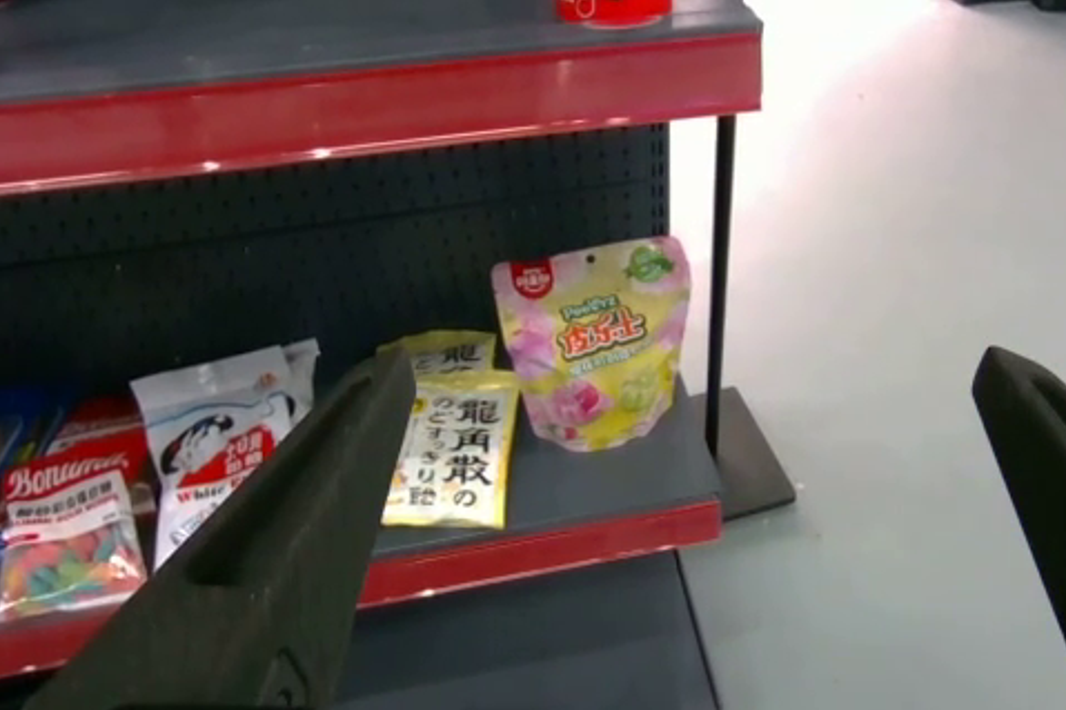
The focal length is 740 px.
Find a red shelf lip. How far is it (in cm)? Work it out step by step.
Position in the image: (143, 134)
Edges: (338, 75), (346, 155)
Apparent span = sqrt((346 - 338)^2 + (155 - 75)^2) = 80 px
Actual span ≈ 3.7 cm
Depth = focal length * actual span / apparent span = 740 * 3.7 / 80 = 34.2 cm
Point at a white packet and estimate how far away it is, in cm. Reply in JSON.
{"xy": [214, 406], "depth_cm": 70.4}
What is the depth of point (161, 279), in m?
0.733
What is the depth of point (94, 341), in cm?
76.6
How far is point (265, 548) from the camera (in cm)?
8.4
